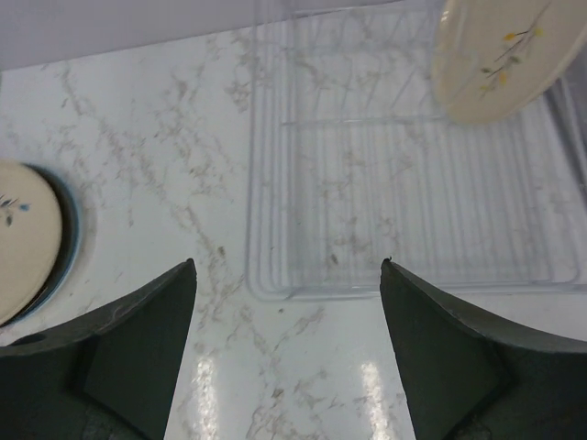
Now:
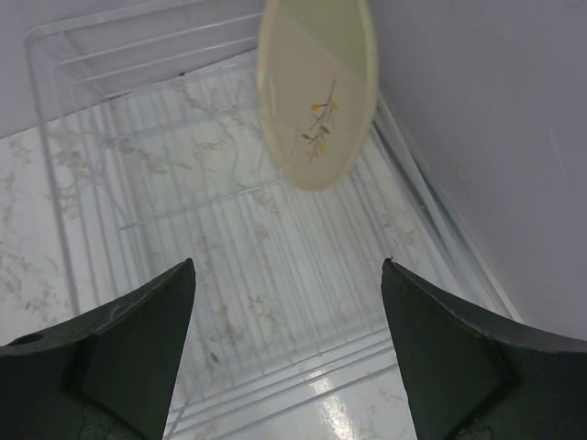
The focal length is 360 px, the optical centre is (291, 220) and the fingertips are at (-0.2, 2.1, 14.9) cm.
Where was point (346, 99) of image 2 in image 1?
[558, 21]
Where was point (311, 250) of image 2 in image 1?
[450, 191]
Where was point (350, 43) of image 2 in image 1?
out of view
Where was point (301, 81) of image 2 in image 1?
[500, 10]
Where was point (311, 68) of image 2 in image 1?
out of view
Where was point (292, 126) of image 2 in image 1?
[471, 60]
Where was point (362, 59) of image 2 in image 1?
out of view
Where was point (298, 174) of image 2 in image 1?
[460, 112]
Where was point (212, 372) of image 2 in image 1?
[329, 270]
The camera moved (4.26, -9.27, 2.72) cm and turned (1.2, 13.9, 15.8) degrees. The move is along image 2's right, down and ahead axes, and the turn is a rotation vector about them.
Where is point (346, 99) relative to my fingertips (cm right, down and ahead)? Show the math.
In image 1: (558, 21)
Lens distortion: small
Without the rotation = (558, 21) rotated by (-1.2, -13.9, -15.8) degrees = (388, 7)
Shift in y = 7 - 99 = -92 px
Pixels from centre = 7 - 220 = -213 px
Depth = (focal length * move down - pixels from centre * move ahead) / shift = (360 * (-9.27) - (-213) * 2.72) / (-92) = (-3337.2 - (-579.36)) / (-92) = -2757.84 / (-92) = 30.0 cm
Right of the camera = (x - centre x) * depth / focal length = (346 - 291) * 30.0 / 360 = 4.6 cm
Down from the camera = (y - centre y) * depth / focal length = (99 - 220) * 30.0 / 360 = -10.1 cm
From the fingertips = (right, down, depth) - fingertips = (4.6, -10.1, 30.0) - (-0.2, 2.1, 14.9) = (4.8, -12.2, 15.1) cm
Between the fingers? no
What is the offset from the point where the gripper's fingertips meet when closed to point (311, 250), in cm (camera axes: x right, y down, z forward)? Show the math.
In image 1: (450, 191)
Lens distortion: small
Without the rotation = (450, 191) rotated by (-1.2, -13.9, -15.8) degrees = (343, 173)
Shift in y = 173 - 250 = -77 px
Pixels from centre = 173 - 220 = -47 px
Depth = (focal length * move down - pixels from centre * move ahead) / shift = (360 * (-9.27) - (-47) * 2.72) / (-77) = (-3337.2 - (-127.84)) / (-77) = -3209.36 / (-77) = 41.7 cm
Right of the camera = (x - centre x) * depth / focal length = (311 - 291) * 41.7 / 360 = 2.3 cm
Down from the camera = (y - centre y) * depth / focal length = (250 - 220) * 41.7 / 360 = 3.5 cm
From the fingertips = (right, down, depth) - fingertips = (2.3, 3.5, 41.7) - (-0.2, 2.1, 14.9) = (2.5, 1.4, 26.8) cm
Between the fingers? no
